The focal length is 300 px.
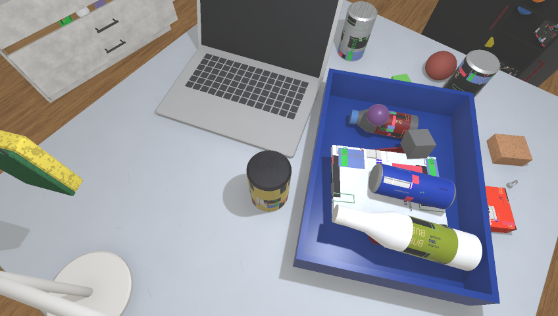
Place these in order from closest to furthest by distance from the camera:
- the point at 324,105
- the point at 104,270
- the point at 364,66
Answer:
the point at 104,270 → the point at 324,105 → the point at 364,66

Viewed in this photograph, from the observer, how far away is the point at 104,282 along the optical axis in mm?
495

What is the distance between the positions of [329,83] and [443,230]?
1.127 ft

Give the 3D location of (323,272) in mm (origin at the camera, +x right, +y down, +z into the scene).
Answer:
(76, 196, 519)

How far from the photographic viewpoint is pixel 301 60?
2.273 ft

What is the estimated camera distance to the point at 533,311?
1.652ft

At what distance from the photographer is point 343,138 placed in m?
0.651

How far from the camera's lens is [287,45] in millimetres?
680

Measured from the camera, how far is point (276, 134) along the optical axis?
640 millimetres

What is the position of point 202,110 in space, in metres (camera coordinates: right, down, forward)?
(-0.168, -0.103, 0.664)

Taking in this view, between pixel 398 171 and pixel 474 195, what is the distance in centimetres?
15.3

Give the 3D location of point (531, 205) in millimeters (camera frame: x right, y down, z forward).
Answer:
(492, 93, 592)

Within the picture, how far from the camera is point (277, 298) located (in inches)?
19.80

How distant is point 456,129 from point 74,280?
0.773 m

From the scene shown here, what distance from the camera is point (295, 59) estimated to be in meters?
0.696

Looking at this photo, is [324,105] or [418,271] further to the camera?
[324,105]

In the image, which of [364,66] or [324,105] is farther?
[364,66]

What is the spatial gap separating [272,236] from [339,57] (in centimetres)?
48.0

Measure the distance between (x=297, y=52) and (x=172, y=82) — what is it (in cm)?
30.0

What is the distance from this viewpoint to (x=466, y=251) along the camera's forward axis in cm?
47.0

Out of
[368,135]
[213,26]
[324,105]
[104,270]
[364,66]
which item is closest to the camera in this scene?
[104,270]

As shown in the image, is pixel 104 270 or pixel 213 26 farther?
pixel 213 26

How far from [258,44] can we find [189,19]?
1.790 meters
